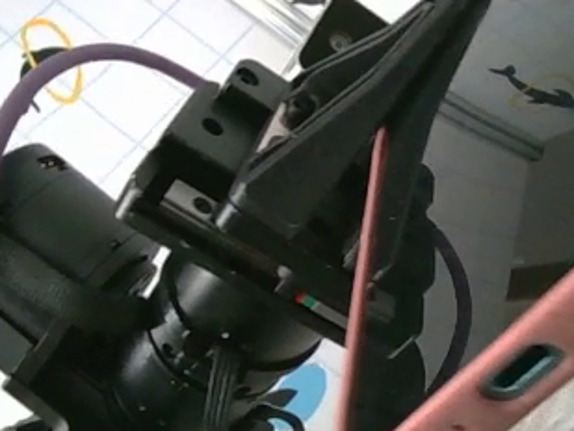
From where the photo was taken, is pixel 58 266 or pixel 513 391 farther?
pixel 58 266

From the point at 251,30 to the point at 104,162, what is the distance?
0.256m

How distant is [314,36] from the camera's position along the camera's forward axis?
0.268 m

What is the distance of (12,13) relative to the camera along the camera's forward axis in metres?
0.913

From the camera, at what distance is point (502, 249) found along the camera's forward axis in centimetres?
9.3

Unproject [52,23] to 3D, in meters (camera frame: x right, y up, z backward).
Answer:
(-0.276, 0.230, -0.919)

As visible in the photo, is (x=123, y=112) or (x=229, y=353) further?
(x=123, y=112)

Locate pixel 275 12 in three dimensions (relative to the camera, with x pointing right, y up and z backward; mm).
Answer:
(-12, 260, -945)

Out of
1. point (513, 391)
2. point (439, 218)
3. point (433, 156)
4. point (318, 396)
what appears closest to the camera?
point (513, 391)

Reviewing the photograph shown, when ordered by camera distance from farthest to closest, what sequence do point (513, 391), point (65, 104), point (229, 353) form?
point (65, 104), point (229, 353), point (513, 391)

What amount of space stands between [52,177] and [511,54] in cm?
19.1

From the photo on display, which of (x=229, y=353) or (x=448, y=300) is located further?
(x=229, y=353)

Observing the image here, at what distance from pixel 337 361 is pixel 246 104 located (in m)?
0.658

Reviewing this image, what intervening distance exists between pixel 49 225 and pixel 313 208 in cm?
11.6

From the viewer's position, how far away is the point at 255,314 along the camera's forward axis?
22.2 cm

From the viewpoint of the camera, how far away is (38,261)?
0.262 meters

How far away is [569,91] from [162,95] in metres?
0.851

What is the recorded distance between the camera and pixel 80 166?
874 millimetres

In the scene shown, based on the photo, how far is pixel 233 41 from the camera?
3.132 feet

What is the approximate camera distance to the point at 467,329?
91mm

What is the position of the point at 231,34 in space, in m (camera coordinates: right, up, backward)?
(-0.069, 0.233, -0.957)

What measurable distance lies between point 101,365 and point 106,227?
0.173ft

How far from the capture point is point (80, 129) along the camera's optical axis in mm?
887
